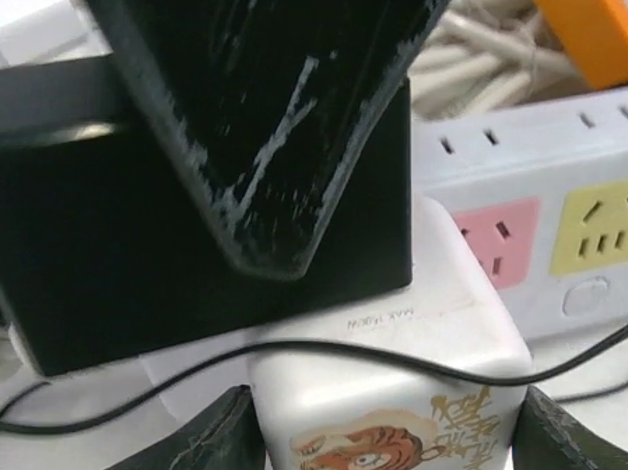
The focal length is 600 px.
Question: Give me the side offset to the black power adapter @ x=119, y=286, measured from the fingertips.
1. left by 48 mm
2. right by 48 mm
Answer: 1. left by 48 mm

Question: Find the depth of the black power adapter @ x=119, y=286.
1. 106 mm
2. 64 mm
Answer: 1. 106 mm

